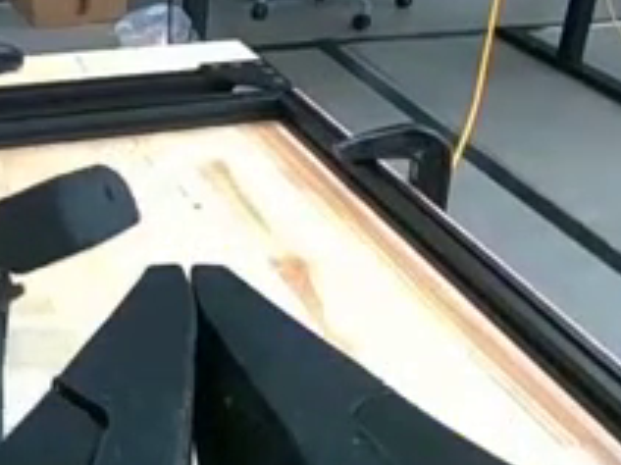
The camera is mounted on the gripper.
Q1. Estimate the camera's range to the point at (610, 66).
A1. 3.2 m.

Q2. Estimate the camera's range to the point at (316, 19).
A2. 3.4 m.

Q3. Estimate the camera's range to the point at (204, 304).
A3. 0.1 m.

Q4. Estimate the camera's range to the point at (369, 22).
A4. 3.4 m.

Q5. Estimate the camera's range to the point at (442, 4).
A5. 3.6 m.

Q6. Estimate the camera's range to the point at (236, 195).
A6. 0.6 m.

Q7. At what distance from the camera does the point at (133, 319) appear?
A7. 0.1 m.

Q8. how far the point at (369, 22) from the point at (236, 195)
A8. 2.8 m.

